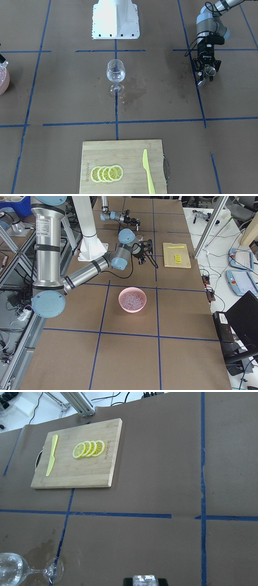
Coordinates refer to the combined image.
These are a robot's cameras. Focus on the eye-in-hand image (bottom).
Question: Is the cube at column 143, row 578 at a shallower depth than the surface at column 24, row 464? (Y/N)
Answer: Y

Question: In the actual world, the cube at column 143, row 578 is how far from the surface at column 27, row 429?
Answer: Best guess: 91 cm.

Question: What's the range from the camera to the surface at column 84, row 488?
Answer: 59 cm.

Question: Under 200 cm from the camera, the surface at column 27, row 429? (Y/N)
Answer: Y

